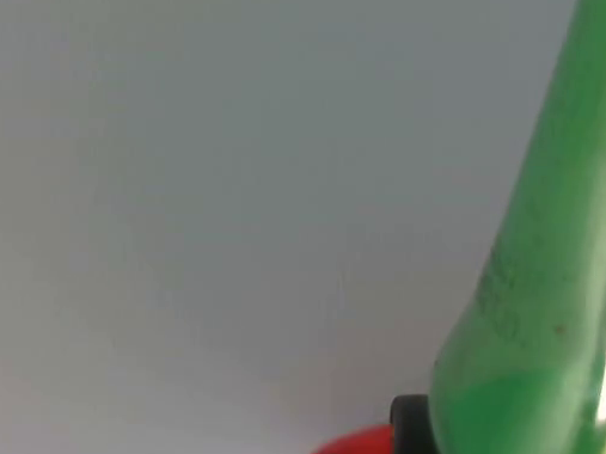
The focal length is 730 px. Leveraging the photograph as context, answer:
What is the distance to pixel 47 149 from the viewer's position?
0.913ft

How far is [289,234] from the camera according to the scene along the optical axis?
31.5 cm

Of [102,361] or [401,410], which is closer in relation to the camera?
[401,410]

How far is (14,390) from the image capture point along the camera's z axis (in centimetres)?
30.5

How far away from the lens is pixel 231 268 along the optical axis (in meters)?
0.313

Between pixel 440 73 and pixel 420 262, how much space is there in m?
0.085

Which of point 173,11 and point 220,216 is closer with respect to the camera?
point 173,11

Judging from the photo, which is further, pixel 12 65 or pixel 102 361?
pixel 102 361

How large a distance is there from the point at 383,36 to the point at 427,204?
77 millimetres

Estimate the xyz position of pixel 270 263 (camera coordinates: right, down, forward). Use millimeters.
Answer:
(-14, 16, 316)

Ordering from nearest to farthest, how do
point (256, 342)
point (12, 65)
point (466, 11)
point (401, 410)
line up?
point (401, 410)
point (12, 65)
point (466, 11)
point (256, 342)

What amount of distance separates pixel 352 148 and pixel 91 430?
0.166 metres

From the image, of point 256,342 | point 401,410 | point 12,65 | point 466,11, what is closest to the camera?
point 401,410

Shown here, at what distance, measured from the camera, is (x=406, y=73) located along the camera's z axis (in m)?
0.304

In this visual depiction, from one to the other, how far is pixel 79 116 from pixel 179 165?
0.136 feet

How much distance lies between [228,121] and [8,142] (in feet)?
0.269

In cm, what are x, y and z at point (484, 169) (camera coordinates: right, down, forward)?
(8.1, -2.6, 32.8)

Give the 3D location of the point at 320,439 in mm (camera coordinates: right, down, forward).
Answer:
(9, 102, 351)

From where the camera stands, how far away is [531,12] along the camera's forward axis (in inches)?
12.19

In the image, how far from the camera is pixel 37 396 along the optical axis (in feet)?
1.013

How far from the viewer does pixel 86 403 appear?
31.5cm

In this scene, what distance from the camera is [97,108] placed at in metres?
0.278

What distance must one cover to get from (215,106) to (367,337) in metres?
0.129
